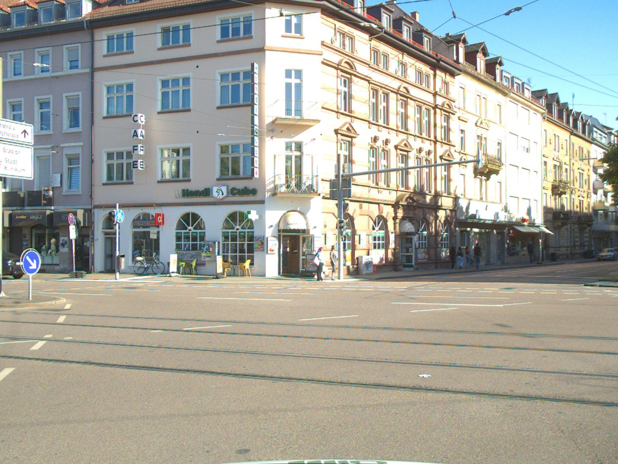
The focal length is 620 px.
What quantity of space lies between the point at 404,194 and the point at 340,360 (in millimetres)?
34506

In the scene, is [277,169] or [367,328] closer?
[367,328]

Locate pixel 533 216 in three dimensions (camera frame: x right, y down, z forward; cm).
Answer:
(2293, -152, 6396)

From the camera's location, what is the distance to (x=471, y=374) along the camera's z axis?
7.22 m

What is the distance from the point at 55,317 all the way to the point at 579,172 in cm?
7819

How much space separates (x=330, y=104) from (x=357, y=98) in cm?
297

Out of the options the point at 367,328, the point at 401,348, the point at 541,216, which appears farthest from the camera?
the point at 541,216

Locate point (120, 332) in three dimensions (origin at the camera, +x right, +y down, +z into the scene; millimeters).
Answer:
(-3215, 1629, 10612)

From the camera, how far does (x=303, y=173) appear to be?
34.0 m

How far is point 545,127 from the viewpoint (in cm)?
6775

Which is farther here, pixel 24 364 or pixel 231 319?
pixel 231 319

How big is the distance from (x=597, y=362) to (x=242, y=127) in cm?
2820

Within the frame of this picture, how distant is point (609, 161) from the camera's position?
37.9m

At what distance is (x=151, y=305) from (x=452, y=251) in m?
34.3

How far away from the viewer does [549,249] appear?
6845 cm

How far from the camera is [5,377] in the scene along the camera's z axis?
23.0 ft

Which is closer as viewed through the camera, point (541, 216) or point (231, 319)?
point (231, 319)

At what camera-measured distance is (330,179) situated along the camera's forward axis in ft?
115

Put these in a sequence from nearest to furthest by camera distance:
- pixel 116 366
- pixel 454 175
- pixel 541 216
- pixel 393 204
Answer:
pixel 116 366 < pixel 393 204 < pixel 454 175 < pixel 541 216

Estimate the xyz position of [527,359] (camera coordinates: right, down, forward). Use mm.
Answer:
(2792, 1549, 8020)

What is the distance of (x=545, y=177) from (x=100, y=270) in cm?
4926

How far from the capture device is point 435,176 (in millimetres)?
46400

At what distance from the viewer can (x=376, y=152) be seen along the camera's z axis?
40.0 metres
